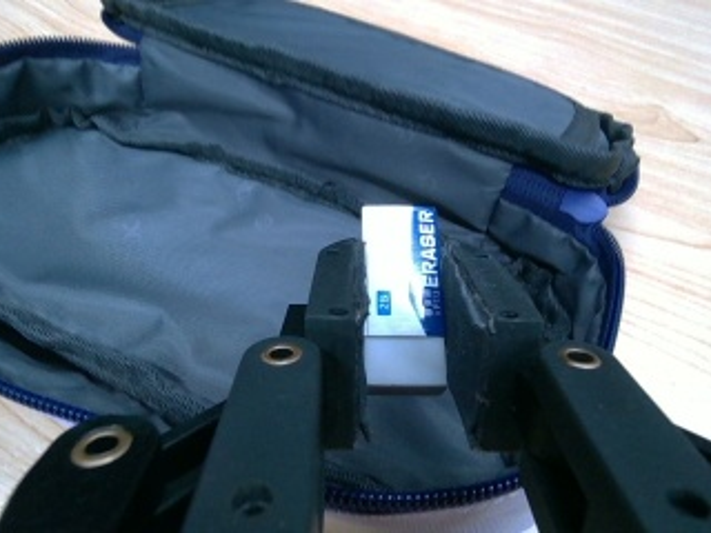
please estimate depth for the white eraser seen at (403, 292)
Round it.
It's 4 inches away.
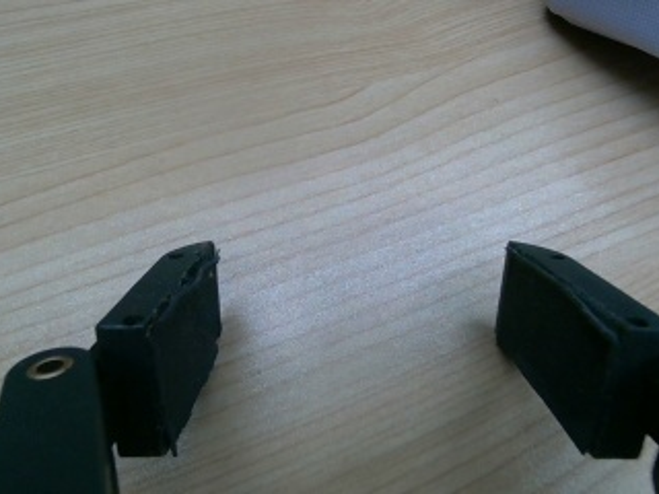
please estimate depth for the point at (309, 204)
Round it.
It's 5 inches away.
